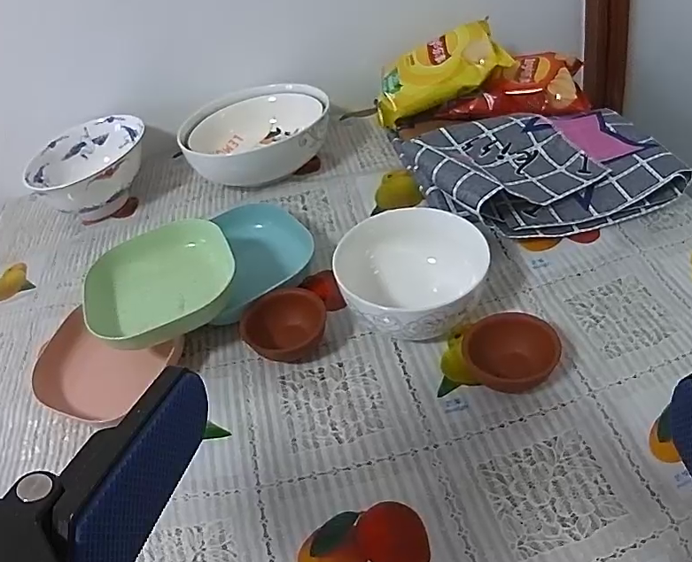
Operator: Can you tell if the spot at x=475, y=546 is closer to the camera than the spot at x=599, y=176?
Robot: yes
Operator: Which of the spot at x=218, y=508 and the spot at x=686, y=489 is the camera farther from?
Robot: the spot at x=218, y=508
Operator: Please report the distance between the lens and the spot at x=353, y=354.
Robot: 43.6 centimeters
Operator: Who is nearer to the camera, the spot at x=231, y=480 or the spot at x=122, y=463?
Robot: the spot at x=122, y=463
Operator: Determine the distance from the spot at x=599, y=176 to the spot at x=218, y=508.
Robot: 45.9 centimeters
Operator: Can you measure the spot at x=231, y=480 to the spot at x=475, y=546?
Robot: 17.1 centimeters
